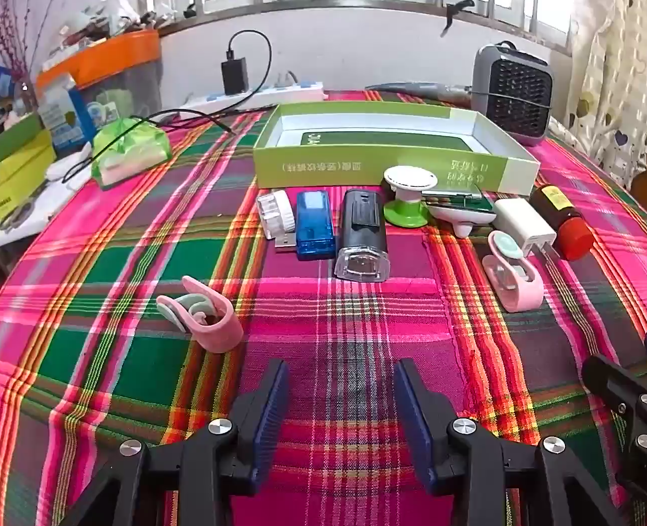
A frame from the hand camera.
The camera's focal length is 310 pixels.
**Estimate the distance from the camera to the shallow green box at 341,171.**
22.7 centimetres

**Does the power strip at 261,97 lie farther from the camera than the surface at 431,486? Write 1 for yes and 0 for no.**
1

**Give me the range from the camera to the surface at 234,153.**
30.4 centimetres

**Roughly how far is the shallow green box at 341,171 from the power strip at 261,97 in the actual scene?**
33.0 centimetres

**Report the point-to-point distance between the surface at 552,247 and the surface at 424,240.**
10.0 centimetres

**Can you estimate how far the surface at 431,486 is from the surface at 97,353?**
17.0 centimetres

**Who's farther from the camera here, the surface at 552,247 or the surface at 155,410?**
The surface at 552,247

**Say the depth of the surface at 97,353.**
13.3 centimetres

